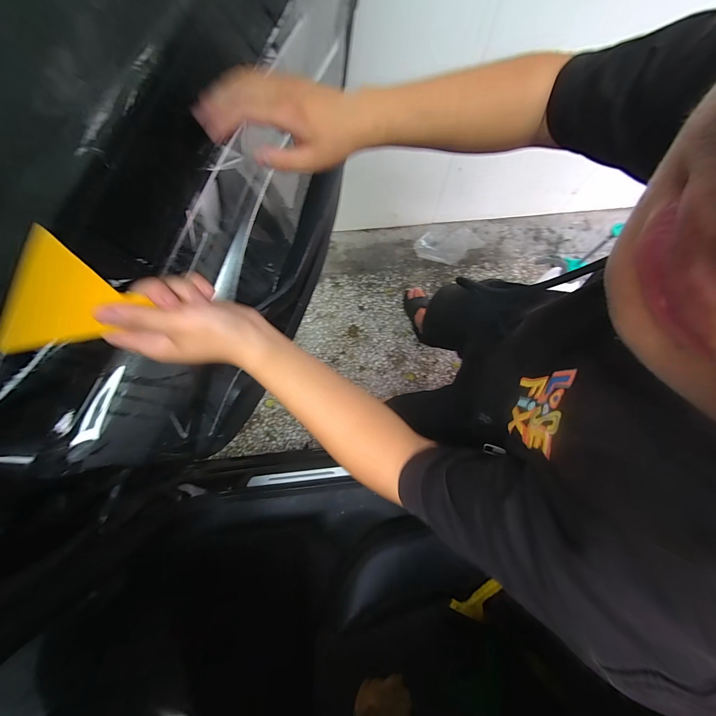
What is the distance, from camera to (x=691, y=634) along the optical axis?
138 millimetres

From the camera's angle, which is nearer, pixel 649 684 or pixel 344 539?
pixel 649 684

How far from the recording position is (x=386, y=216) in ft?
4.410

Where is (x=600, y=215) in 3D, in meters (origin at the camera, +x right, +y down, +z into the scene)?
(1.069, -0.627, 1.379)

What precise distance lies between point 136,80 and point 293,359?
0.311 metres

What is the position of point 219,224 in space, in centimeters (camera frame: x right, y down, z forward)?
(-18.8, -18.2, 42.7)

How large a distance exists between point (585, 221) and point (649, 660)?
1689 millimetres

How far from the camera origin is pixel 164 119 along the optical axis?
325mm

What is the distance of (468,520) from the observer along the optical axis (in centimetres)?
26.3

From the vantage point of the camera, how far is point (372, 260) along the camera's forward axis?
4.561ft

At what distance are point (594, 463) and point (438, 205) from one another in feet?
4.358

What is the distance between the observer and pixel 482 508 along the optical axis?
0.266 metres

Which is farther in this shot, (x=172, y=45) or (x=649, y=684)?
(x=172, y=45)

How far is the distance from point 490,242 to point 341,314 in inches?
28.85

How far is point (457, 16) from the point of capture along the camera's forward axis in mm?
773

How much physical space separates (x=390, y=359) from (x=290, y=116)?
1053mm

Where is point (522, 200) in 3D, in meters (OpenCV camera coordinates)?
(0.692, -0.662, 1.320)

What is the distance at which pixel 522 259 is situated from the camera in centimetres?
135.6

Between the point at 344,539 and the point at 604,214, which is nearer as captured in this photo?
the point at 344,539

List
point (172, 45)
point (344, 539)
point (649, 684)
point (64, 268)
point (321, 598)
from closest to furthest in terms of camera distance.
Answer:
point (649, 684)
point (64, 268)
point (172, 45)
point (321, 598)
point (344, 539)

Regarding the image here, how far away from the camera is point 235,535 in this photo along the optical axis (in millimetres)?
744

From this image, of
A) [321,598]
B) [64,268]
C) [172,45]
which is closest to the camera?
[64,268]

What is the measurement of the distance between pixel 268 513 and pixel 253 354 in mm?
706
